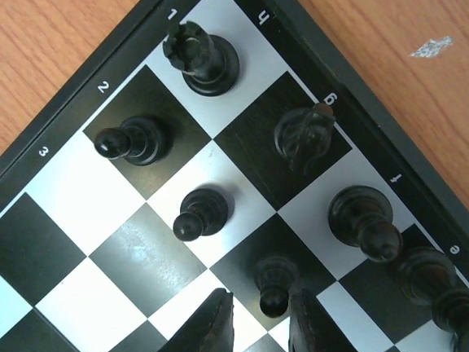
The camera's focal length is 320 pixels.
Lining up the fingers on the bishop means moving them 26 millimeters to the right and 30 millimeters up.
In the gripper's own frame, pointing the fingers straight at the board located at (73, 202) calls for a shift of 66 millimeters to the left and 21 millimeters up.
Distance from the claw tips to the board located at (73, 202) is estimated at 74 millimeters.
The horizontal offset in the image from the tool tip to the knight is 8 millimeters to the right.
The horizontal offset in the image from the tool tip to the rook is 15 millimeters to the left.
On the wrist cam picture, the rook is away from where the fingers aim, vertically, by 69 millimeters up.
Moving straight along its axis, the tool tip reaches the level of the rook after 8 millimeters.
